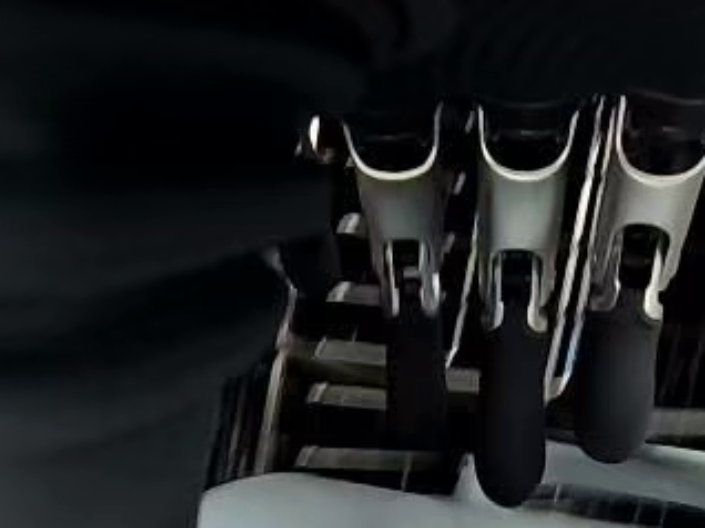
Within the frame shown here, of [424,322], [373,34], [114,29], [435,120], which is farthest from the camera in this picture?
[424,322]

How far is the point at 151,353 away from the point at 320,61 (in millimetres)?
29

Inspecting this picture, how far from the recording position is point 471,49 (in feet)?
0.28

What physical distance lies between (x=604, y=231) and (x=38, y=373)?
0.09m

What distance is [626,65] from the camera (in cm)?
8.6

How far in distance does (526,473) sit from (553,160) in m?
0.06

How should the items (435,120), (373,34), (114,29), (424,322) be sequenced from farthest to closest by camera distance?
(424,322) → (435,120) → (373,34) → (114,29)

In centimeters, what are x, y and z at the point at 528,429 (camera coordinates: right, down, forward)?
(3.5, 3.3, 13.3)

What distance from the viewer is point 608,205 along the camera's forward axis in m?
0.12

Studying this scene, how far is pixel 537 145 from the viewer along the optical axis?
109 millimetres

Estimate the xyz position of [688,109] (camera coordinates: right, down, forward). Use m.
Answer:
(0.046, -0.021, 0.095)

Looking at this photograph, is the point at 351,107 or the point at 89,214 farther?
the point at 351,107

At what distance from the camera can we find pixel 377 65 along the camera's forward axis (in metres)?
0.08

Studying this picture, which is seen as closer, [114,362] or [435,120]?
[114,362]

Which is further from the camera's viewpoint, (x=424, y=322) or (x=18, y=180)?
(x=424, y=322)

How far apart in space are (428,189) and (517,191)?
1.5cm

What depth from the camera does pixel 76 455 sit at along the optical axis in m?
0.06

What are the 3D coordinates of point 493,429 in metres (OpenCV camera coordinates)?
(0.028, 0.033, 0.136)

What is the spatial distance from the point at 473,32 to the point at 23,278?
53 mm

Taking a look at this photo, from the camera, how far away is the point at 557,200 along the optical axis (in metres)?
0.12

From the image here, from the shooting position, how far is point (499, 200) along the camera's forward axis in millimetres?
115

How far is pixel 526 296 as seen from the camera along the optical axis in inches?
4.95

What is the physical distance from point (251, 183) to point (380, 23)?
2.0cm
